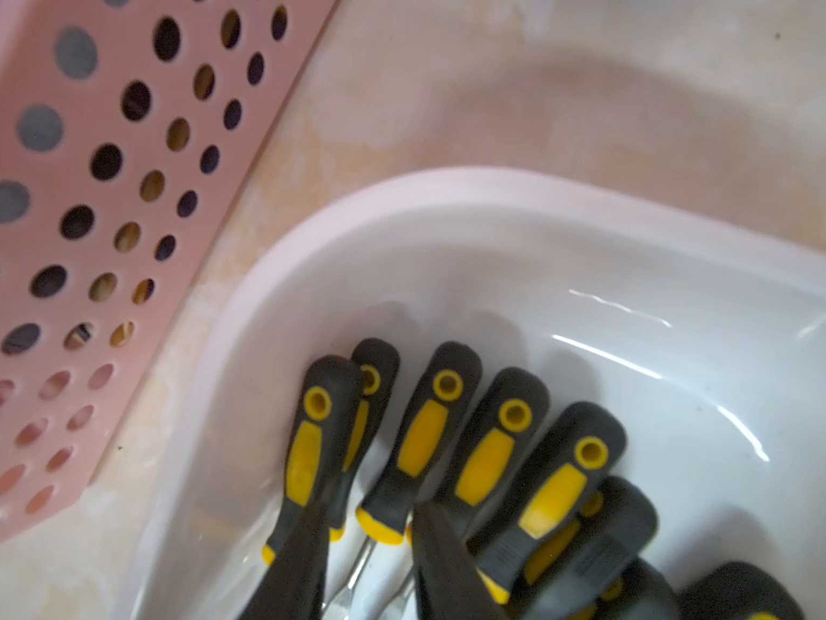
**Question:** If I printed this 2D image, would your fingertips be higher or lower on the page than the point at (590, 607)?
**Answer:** higher

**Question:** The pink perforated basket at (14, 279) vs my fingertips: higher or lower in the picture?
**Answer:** higher

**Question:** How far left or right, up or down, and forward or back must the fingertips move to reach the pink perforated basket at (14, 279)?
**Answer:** left by 74 mm / up by 61 mm / forward by 8 mm

